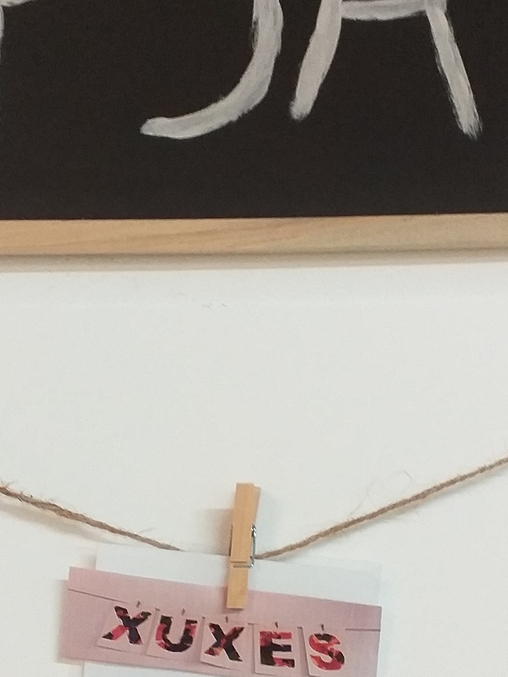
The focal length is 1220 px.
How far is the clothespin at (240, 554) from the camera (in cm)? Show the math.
Endpoints: (248, 483), (233, 610)
True span: about 7.0 cm
Span in pixels = sqrt((248 - 233)^2 + (610 - 483)^2) = 128 px
Depth = focal length * true span / span in pixels = 1220 * 7.0 / 128 = 66.7 cm
